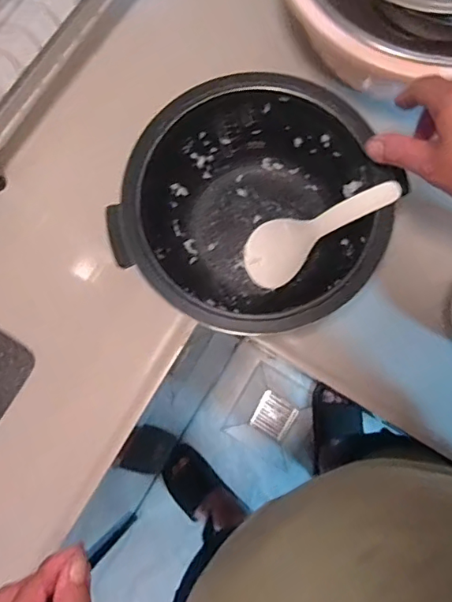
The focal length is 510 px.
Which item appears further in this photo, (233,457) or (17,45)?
(233,457)

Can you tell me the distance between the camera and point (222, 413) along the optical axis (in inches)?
54.50

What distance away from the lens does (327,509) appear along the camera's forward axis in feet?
1.079

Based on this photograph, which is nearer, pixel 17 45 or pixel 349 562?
pixel 349 562

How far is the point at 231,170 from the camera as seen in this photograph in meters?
0.557

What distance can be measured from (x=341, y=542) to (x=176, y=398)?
1.114 meters

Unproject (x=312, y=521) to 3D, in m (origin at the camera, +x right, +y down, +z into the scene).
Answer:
(0.055, 0.138, 0.326)

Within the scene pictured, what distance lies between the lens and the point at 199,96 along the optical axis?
44.8 centimetres

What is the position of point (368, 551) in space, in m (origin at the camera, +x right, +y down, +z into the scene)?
(0.078, 0.135, 0.280)

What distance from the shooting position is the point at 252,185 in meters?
0.558

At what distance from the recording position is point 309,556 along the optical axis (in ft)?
0.983

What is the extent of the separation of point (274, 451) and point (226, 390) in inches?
8.01

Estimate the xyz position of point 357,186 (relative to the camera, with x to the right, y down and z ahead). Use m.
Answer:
(0.134, -0.116, 0.498)

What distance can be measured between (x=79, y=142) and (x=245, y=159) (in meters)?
0.307

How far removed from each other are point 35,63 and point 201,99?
227 mm

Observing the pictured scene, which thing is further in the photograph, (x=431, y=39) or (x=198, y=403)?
(x=198, y=403)

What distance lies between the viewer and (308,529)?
322mm

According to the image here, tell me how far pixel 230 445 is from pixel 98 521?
1.183 feet

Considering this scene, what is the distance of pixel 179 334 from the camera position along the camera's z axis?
56.8cm

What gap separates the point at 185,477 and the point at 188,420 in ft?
0.460

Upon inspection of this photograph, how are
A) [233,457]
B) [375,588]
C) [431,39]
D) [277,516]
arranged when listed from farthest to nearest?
[233,457] > [431,39] > [277,516] > [375,588]

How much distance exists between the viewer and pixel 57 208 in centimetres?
74.5

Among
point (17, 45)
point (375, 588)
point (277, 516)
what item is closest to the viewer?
point (375, 588)
